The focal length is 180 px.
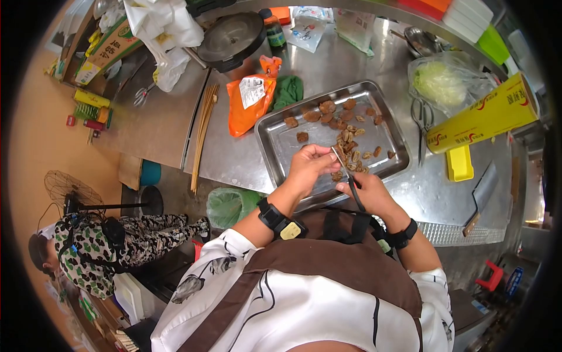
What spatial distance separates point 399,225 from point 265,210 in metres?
0.260

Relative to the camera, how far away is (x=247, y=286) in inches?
6.69

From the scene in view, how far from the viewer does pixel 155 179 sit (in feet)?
4.538

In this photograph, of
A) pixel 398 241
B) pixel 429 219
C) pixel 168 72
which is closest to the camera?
pixel 398 241

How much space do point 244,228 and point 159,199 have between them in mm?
1729

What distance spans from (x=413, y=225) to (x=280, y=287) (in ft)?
0.920

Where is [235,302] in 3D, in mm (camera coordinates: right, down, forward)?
(-50, 140, 149)

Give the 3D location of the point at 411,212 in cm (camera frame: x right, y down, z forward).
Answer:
(38.6, 12.5, 43.0)

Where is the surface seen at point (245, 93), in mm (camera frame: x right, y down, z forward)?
(-108, -221, 479)

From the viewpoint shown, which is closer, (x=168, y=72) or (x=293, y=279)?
(x=293, y=279)

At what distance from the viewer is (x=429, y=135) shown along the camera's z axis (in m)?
0.405

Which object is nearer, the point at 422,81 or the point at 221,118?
the point at 422,81

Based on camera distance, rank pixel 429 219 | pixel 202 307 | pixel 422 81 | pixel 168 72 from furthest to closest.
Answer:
pixel 168 72, pixel 429 219, pixel 422 81, pixel 202 307

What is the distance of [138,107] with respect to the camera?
2.349 feet

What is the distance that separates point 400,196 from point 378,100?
28.8cm

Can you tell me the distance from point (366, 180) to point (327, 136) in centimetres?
21.5

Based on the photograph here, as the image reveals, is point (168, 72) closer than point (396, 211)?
No

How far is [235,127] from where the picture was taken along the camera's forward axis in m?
0.546

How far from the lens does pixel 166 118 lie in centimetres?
65.2

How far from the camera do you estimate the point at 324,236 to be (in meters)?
0.289

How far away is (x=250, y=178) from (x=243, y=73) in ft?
1.132

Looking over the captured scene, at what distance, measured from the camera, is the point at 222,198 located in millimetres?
1171

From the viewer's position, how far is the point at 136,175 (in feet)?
3.962
